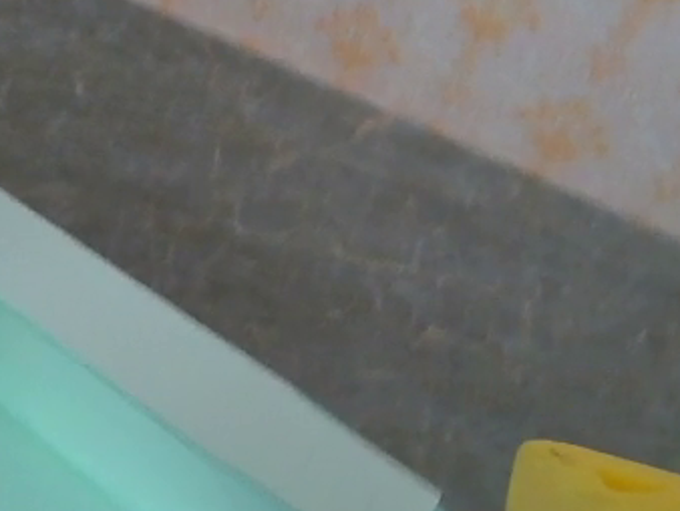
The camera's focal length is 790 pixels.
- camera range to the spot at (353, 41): 51.7 cm
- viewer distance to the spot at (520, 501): 9.8 cm
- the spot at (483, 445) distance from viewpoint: 40.5 cm
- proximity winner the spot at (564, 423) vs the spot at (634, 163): the spot at (564, 423)
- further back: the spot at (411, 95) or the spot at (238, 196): the spot at (411, 95)
